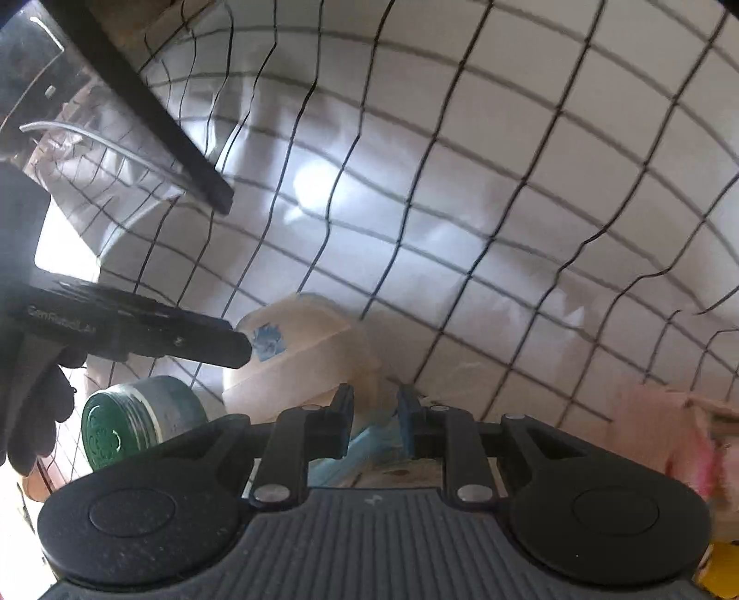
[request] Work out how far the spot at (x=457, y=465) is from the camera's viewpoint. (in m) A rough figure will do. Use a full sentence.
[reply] From where the picture was taken, the spot at (x=457, y=465) is about 0.06 m away.
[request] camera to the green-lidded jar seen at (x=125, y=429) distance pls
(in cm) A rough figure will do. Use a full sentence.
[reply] Looking through the camera, the green-lidded jar seen at (x=125, y=429) is about 15 cm away.
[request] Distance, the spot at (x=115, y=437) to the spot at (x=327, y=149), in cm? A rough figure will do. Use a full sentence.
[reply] The spot at (x=327, y=149) lies at a distance from the spot at (x=115, y=437) of about 21 cm.
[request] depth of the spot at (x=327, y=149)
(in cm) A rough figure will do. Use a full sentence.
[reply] The camera sees the spot at (x=327, y=149) at a depth of 19 cm.
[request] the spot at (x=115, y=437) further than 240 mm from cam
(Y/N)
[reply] N
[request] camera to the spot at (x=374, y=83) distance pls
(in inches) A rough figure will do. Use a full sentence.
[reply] The camera is separated from the spot at (x=374, y=83) by 6 in.
